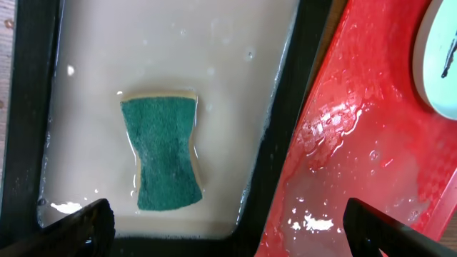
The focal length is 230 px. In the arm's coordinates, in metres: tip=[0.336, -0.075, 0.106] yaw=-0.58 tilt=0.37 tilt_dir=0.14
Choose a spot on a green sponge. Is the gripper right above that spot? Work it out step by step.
Green sponge: at (163, 154)
Spot straight below the gripper: (192, 141)
Offset right in the picture ≈ -0.024 m
Offset up in the picture ≈ -0.004 m
Picture right, in the arm's axes = (cos(yaw), sin(yaw)) = (cos(-0.58), sin(-0.58)) = (0.836, -0.548)
Picture up, in the arm's axes = (-sin(yaw), cos(yaw)) = (0.548, 0.836)
Move = offset right * picture right + offset up * picture up = -0.024 * (0.836, -0.548) + (-0.004) * (0.548, 0.836) = (-0.022, 0.010) m
Goal = tip + move = (0.336, -0.075) + (-0.022, 0.010) = (0.314, -0.065) m
Length of the move = sqrt((-0.022)^2 + 0.010^2) = 0.024 m
Lined up (within 0.02 m)? 0.024 >= 0.02, so no
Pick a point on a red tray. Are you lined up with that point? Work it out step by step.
Red tray: at (357, 143)
Spot straight below the gripper: (192, 141)
Offset right in the picture ≈ 0.181 m
Offset up in the picture ≈ -0.014 m
Picture right, in the arm's axes = (cos(yaw), sin(yaw)) = (cos(-0.58), sin(-0.58)) = (0.836, -0.548)
Picture up, in the arm's axes = (-sin(yaw), cos(yaw)) = (0.548, 0.836)
Move = offset right * picture right + offset up * picture up = 0.181 * (0.836, -0.548) + (-0.014) * (0.548, 0.836) = (0.144, -0.111) m
Goal = tip + move = (0.336, -0.075) + (0.144, -0.111) = (0.480, -0.186) m
Length of the move = sqrt(0.144^2 + (-0.111)^2) = 0.182 m
Lined up (within 0.02 m)? 0.182 >= 0.02, so no
